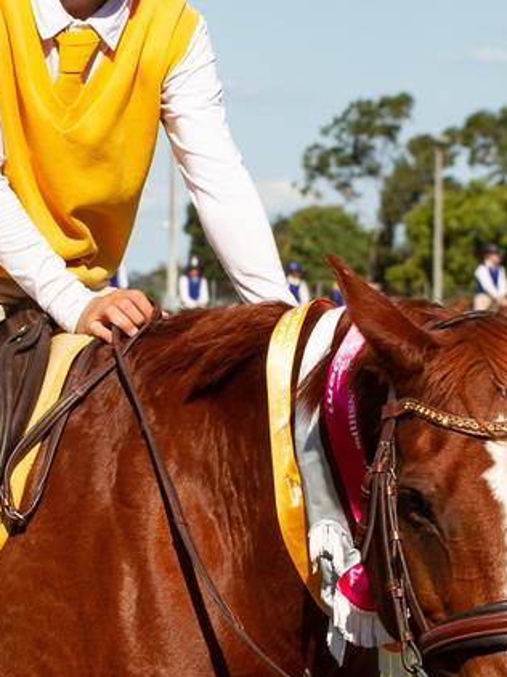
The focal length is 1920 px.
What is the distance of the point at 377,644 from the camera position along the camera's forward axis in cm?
368

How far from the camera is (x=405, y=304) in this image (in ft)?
12.7

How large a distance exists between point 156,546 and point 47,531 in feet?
0.83

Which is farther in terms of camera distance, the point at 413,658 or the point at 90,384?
the point at 90,384

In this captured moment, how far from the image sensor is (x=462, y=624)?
336 cm

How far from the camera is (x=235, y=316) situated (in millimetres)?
4240

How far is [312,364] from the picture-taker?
12.9 ft

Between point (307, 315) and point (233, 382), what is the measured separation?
0.23m

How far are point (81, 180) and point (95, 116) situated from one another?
16 cm

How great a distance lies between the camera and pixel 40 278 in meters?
4.17

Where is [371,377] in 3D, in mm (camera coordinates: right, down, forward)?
(228, 76, 3738)

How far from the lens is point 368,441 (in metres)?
3.70

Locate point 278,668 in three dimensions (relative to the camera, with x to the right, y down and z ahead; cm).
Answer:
(5, 67, 387)

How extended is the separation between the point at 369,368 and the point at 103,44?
1.19m

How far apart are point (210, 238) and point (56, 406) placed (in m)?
0.76

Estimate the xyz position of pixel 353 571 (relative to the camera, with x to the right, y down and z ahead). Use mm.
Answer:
(192, 447, 3677)

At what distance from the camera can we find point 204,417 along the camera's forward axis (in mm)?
4128

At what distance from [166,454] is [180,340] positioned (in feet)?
1.01

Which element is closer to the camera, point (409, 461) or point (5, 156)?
point (409, 461)

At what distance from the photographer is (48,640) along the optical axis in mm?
3928
